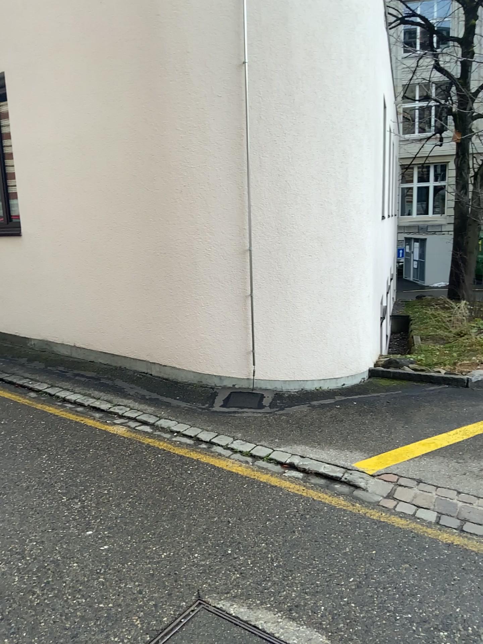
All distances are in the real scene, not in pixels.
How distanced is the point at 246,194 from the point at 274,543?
9.55 ft

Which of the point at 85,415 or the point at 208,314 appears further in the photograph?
the point at 208,314

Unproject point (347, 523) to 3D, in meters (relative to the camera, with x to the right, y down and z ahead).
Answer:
(0.56, 1.09, 2.81)

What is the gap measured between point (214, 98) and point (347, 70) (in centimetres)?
136

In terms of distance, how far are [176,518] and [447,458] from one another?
6.06ft

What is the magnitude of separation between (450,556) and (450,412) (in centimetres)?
200

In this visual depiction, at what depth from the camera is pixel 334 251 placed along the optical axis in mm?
4953

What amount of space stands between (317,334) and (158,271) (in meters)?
1.58

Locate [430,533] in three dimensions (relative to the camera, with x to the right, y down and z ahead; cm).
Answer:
(96, 110, 270)

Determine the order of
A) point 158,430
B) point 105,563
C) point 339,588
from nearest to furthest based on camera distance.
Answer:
1. point 339,588
2. point 105,563
3. point 158,430

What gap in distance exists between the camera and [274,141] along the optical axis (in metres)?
4.53

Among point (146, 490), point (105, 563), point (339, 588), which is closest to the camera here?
point (339, 588)

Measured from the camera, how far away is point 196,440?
388cm

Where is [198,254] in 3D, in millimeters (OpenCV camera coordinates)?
(-370, -540, 4746)

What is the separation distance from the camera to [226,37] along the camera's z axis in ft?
14.3

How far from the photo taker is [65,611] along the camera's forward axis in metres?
2.17

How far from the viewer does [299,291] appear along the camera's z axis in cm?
483

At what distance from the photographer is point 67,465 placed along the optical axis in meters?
3.45

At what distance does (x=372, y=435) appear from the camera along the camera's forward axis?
3.94 metres

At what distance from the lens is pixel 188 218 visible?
472 cm

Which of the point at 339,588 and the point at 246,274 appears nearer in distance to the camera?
the point at 339,588

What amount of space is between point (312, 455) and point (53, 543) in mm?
1736
